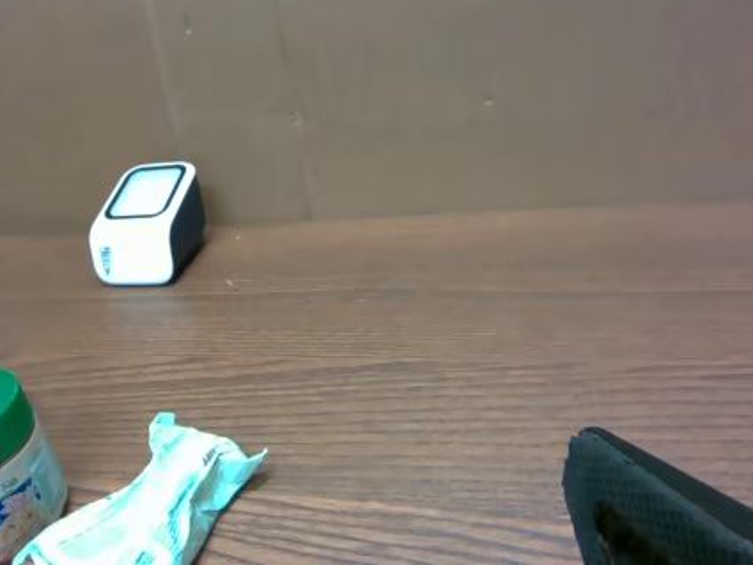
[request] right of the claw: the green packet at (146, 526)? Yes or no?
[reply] no
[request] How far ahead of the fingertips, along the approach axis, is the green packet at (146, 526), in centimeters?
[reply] ~12 cm
